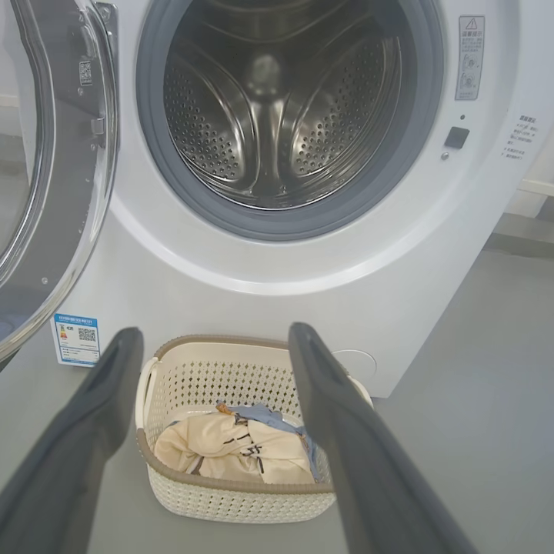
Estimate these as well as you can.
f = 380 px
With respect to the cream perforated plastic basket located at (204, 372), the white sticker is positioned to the left in the frame.
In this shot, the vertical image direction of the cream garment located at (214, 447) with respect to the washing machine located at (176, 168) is down.
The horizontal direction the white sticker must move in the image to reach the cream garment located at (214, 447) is right.
